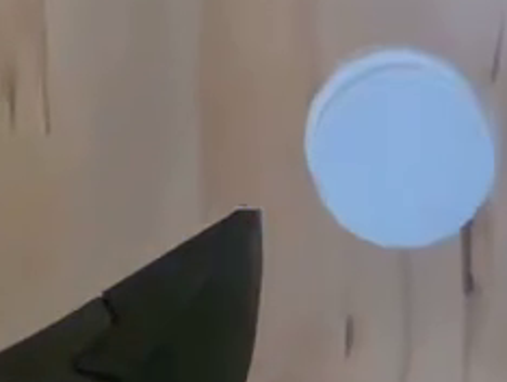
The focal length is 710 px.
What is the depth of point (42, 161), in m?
0.207
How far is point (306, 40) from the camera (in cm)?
20.2
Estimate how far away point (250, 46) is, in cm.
20.2
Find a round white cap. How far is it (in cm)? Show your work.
Pixel: (399, 148)
Opposite edges: (304, 148), (495, 148)
Apparent size = 495 - 304 = 191 px
Real size ~ 3.7 cm
Distance = focal length * real size / apparent size = 710 * 3.7 / 191 = 13.8 cm
